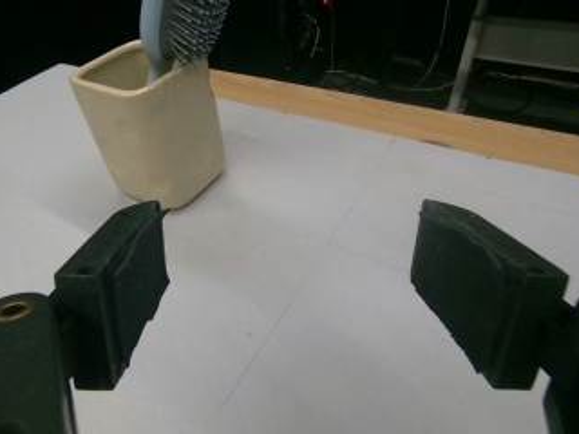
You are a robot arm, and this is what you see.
Operator: Estimate the distance from the camera to point (379,219). A rough figure will do.
Robot: 30 cm.
Operator: How far away does point (201,125) sit from the point where this was shot? A rough figure will do.
Robot: 30 cm.
Operator: I need to know: is point (382,123) over 30 cm from the camera? (Y/N)
Robot: Y.
Operator: Hey, which is nearer the camera, point (411,411) or the cup near (151,127)?
Robot: Point (411,411).
Operator: How far is the cup near (151,127) away from point (379,219)? A rough figure will do.
Robot: 18 cm.
Operator: Work out how far point (69,225) is from the camera's viewpoint. A rough figure will do.
Robot: 31 cm.
